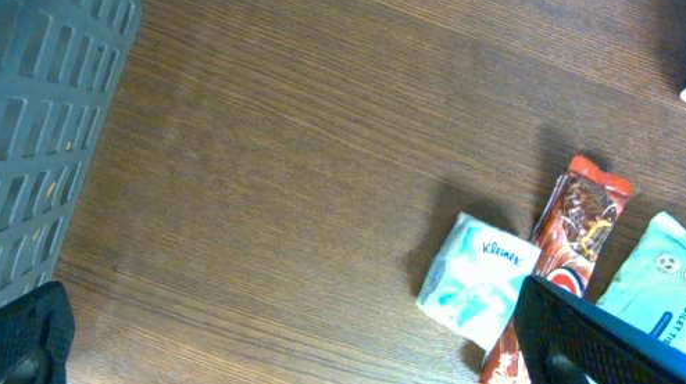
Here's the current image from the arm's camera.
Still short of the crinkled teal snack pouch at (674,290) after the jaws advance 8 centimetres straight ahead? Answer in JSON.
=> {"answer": true}
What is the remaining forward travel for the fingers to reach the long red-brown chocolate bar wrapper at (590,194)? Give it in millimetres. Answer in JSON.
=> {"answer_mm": 182}
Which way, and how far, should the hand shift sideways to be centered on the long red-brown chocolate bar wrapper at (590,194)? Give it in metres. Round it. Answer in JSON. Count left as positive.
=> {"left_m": -0.20}
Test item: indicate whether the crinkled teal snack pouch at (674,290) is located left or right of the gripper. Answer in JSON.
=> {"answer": "right"}
